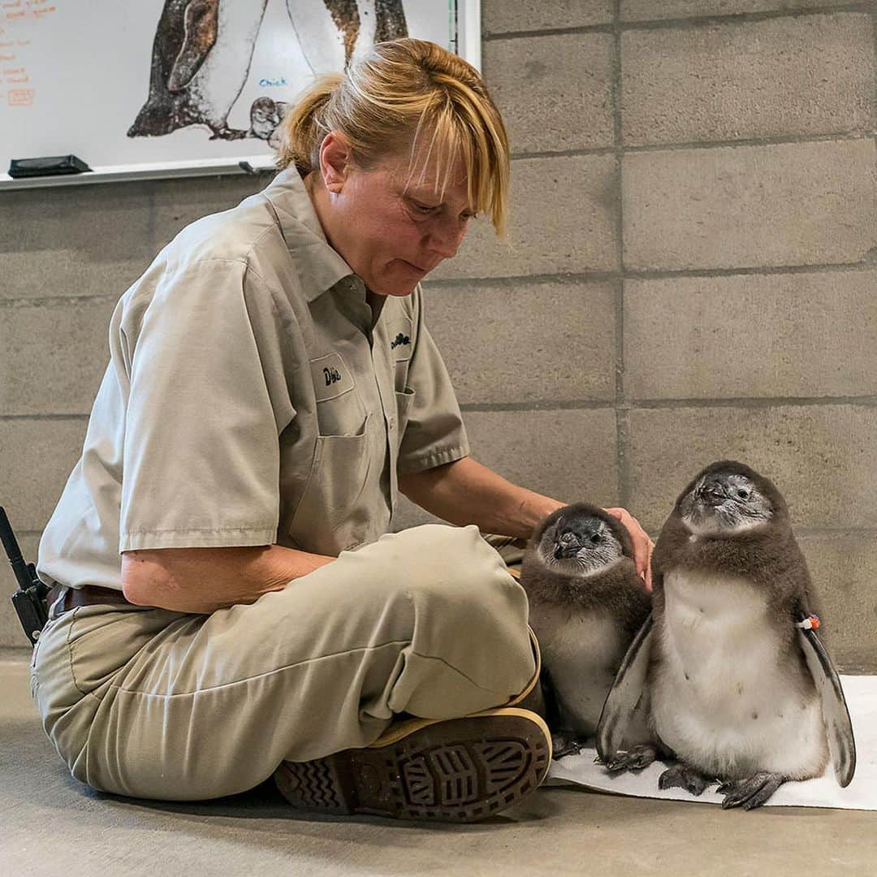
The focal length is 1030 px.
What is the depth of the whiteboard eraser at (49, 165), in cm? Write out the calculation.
Edges: (8, 171), (88, 165)
Real span ≈ 19.0 cm
Span in the image = √((88 - 8)² + (171 - 165)²) = 80 px
Distance = focal length · real span / span in the image = 1030 · 19.0 / 80 = 244.6 cm
